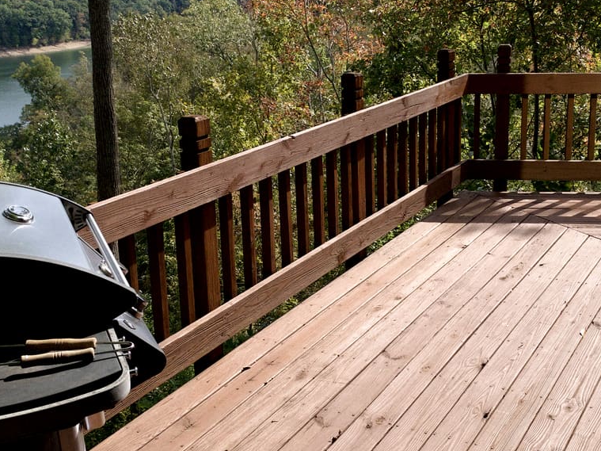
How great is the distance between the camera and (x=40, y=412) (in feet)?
4.88

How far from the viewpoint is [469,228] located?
508 centimetres

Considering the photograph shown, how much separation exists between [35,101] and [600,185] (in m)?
39.0

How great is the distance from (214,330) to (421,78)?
39.2ft

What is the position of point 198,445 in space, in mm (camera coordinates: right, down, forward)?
(-338, 734, 2795)

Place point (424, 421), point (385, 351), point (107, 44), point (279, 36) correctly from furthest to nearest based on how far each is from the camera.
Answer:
point (279, 36) > point (107, 44) > point (385, 351) > point (424, 421)

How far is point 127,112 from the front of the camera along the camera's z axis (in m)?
33.8

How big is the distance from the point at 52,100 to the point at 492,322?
143 ft

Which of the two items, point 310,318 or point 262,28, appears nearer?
point 310,318

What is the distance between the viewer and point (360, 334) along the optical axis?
142 inches

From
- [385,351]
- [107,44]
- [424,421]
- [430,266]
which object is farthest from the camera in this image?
[107,44]

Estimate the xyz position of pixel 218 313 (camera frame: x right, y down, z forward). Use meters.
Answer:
(-0.33, 0.36, 3.36)

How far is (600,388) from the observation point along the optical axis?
3047mm

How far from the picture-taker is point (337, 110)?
66.9 feet

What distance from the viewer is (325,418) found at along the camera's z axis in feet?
9.63

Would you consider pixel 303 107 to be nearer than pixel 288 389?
No

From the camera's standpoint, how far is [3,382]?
1.52 meters

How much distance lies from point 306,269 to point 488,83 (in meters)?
2.48

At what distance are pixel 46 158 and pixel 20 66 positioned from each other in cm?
954

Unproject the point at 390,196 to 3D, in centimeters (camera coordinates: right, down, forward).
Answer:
(55, -17, 496)

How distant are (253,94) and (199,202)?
20862 millimetres

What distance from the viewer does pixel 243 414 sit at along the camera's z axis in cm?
299

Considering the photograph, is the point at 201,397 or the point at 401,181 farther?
the point at 401,181
